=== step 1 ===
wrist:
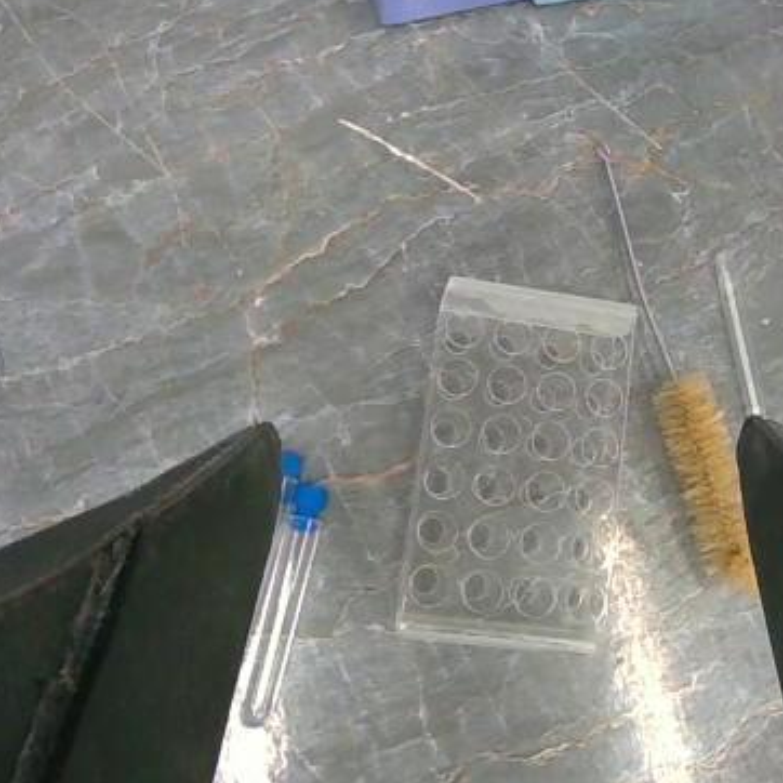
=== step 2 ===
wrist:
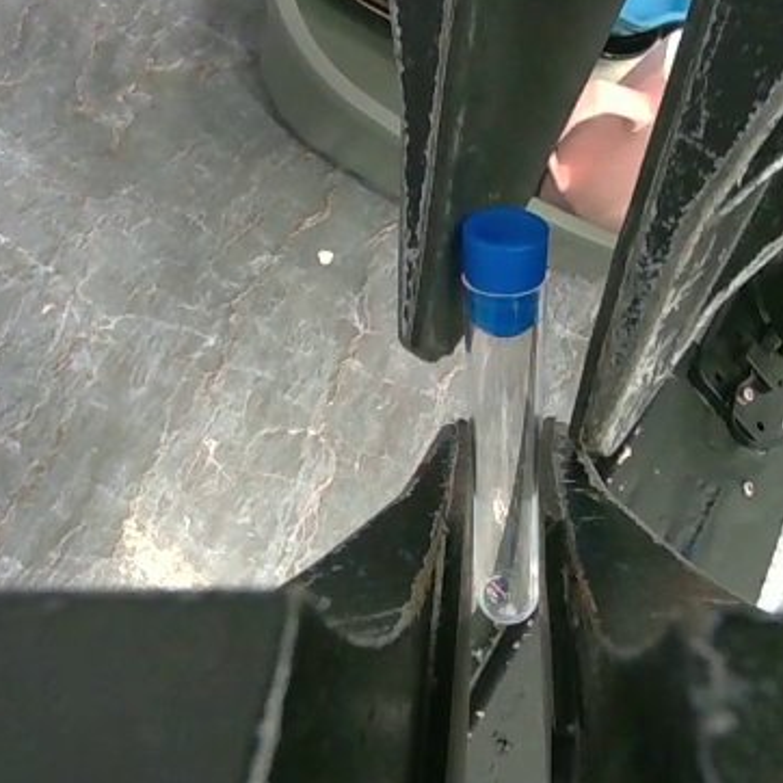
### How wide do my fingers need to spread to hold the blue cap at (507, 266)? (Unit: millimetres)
12mm

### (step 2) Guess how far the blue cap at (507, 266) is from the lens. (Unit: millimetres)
120mm

